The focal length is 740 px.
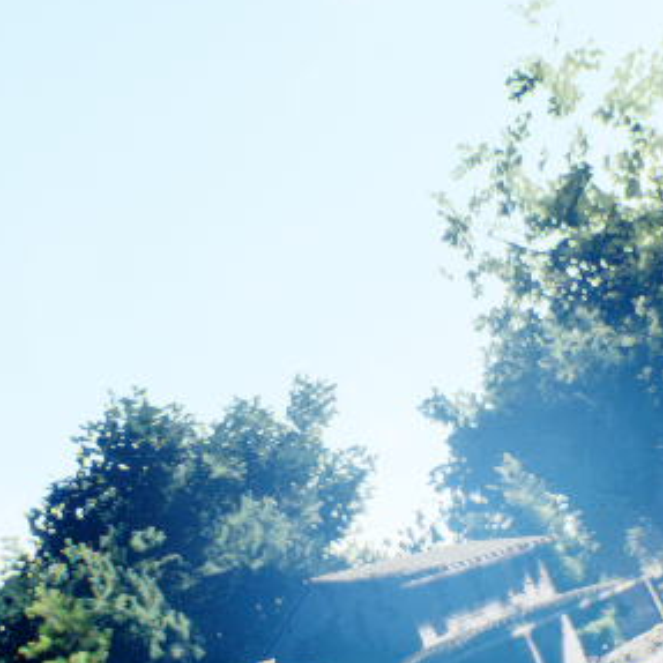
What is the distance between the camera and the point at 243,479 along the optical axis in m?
49.8

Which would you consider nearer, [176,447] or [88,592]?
[88,592]

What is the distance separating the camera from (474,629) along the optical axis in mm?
29247

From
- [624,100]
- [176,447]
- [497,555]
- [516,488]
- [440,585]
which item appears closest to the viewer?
[624,100]

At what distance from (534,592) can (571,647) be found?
3239 millimetres

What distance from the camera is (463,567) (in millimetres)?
32462

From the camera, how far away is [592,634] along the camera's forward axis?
51552 millimetres

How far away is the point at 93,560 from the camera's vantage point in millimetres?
45220

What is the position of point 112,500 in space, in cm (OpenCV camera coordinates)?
(-1508, 1223, 5289)

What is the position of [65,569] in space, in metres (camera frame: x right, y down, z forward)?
(-15.89, 14.77, 45.54)

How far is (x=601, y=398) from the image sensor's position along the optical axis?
241 ft

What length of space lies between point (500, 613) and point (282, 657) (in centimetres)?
1117

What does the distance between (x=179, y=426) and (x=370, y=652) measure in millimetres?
24469

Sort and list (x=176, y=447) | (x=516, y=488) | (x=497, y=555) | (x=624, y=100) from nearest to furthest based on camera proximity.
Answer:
(x=624, y=100) → (x=497, y=555) → (x=176, y=447) → (x=516, y=488)

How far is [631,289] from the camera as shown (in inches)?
1107

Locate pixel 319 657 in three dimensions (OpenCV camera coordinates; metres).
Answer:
(-0.51, 14.56, 31.25)

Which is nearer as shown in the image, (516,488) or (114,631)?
(114,631)

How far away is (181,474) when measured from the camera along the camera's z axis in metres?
51.5

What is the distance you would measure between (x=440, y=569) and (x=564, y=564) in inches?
1350

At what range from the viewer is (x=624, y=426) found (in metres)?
72.5

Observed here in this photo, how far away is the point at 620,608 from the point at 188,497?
119ft

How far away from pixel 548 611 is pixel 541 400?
50.0 meters
